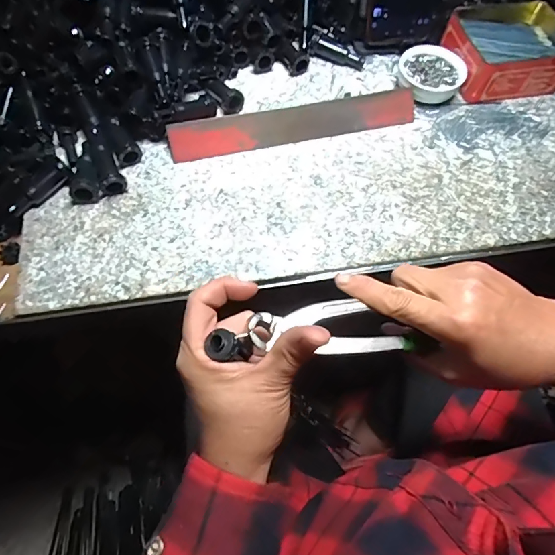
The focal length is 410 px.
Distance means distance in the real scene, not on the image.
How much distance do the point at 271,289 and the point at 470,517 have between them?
0.212 metres

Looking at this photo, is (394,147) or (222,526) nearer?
(222,526)

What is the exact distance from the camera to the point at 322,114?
1.418ft

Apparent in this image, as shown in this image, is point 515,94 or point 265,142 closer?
point 265,142

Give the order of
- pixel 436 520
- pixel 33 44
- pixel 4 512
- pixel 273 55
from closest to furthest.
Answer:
pixel 436 520 < pixel 33 44 < pixel 273 55 < pixel 4 512

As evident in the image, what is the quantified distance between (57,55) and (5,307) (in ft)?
0.801

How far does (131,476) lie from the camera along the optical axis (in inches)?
39.13

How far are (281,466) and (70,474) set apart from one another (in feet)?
2.567

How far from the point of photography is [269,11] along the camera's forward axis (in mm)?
486

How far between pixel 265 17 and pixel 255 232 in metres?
0.271

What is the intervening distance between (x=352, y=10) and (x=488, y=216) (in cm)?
28.6

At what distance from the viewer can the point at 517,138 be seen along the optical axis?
1.480 ft

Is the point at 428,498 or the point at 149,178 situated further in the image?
the point at 149,178

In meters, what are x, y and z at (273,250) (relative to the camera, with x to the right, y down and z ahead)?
(-0.004, -0.024, 0.371)

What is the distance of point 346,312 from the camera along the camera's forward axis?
0.872 ft

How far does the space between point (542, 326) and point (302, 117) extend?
295mm

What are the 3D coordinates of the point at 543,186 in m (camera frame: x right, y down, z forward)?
(0.272, -0.093, 0.421)

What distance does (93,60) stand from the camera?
0.425m

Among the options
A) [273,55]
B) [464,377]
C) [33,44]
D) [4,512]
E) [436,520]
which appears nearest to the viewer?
[436,520]

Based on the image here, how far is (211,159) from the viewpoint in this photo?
41.8 cm

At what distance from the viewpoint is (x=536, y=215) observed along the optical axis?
15.86 inches

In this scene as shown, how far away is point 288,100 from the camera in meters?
0.462

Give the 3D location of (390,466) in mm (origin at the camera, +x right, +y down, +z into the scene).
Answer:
(92, 154, 336)
